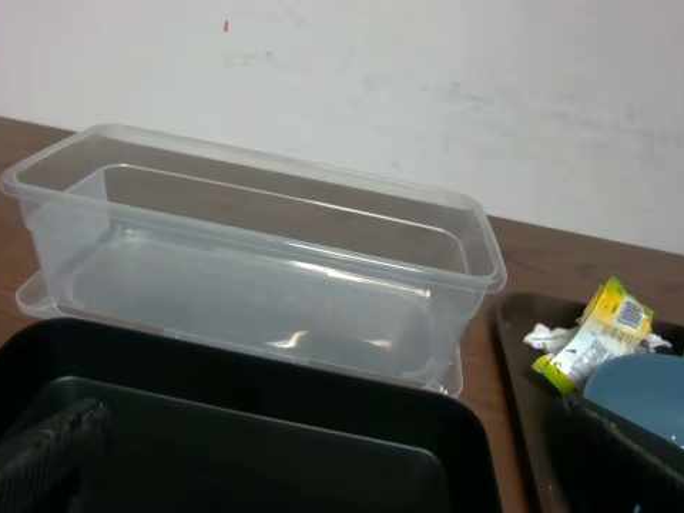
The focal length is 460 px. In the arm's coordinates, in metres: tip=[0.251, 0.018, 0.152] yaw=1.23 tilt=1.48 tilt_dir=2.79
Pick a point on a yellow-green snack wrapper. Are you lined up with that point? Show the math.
Yellow-green snack wrapper: at (594, 335)
Where the gripper would land if lowered vertically: below the picture
Offset right in the picture ≈ 0.229 m
Offset up in the picture ≈ 0.205 m
Picture right, in the arm's axes = (cos(yaw), sin(yaw)) = (cos(1.23), sin(1.23)) = (0.334, 0.942)
Picture up, in the arm's axes = (-sin(yaw), cos(yaw)) = (-0.942, 0.334)
Move = offset right × picture right + offset up × picture up = 0.229 × (0.334, 0.942) + 0.205 × (-0.942, 0.334) = (-0.117, 0.284) m
Goal = tip + move = (0.251, 0.018) + (-0.117, 0.284) = (0.134, 0.302) m
Distance to move = √((-0.117)² + 0.284²) = 0.307 m
Lined up (within 0.02 m)? 0.307 ≥ 0.02, so no
